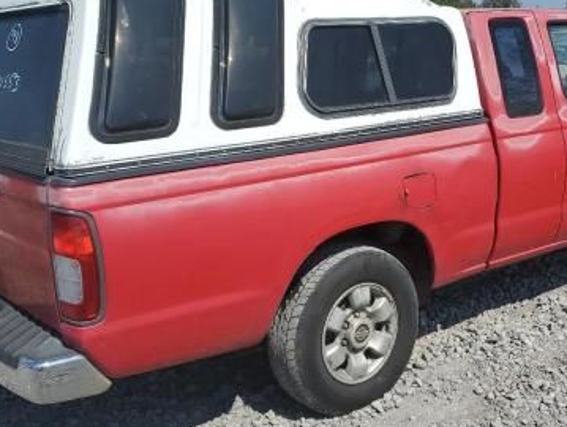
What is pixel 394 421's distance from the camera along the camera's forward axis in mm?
3761

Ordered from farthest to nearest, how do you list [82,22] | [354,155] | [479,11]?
1. [479,11]
2. [354,155]
3. [82,22]

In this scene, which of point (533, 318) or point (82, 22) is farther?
point (533, 318)

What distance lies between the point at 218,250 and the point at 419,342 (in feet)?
6.20

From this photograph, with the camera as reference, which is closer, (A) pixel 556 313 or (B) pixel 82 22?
(B) pixel 82 22

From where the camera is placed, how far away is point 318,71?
11.8ft

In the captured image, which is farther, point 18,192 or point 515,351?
point 515,351

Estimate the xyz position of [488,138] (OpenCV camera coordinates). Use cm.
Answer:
(111, -41, 412)

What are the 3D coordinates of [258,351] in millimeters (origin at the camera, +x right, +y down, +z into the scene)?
(-146, 812, 4552)

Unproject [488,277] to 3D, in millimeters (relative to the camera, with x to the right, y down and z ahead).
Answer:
(1499, 467, 5548)

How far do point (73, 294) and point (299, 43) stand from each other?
58.6 inches

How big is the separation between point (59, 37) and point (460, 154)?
6.64 feet

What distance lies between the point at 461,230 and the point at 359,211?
75 cm

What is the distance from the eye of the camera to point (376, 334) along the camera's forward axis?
385 centimetres

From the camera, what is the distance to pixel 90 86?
2993 millimetres

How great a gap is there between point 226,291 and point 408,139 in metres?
1.23

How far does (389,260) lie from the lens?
3.76m

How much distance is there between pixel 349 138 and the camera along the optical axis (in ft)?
11.8

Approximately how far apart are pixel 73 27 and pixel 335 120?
1.21m

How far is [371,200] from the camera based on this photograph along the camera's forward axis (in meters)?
3.63

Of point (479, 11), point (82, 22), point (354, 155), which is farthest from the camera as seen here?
point (479, 11)

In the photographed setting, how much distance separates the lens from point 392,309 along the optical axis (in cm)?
386

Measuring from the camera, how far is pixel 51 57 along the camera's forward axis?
3252mm
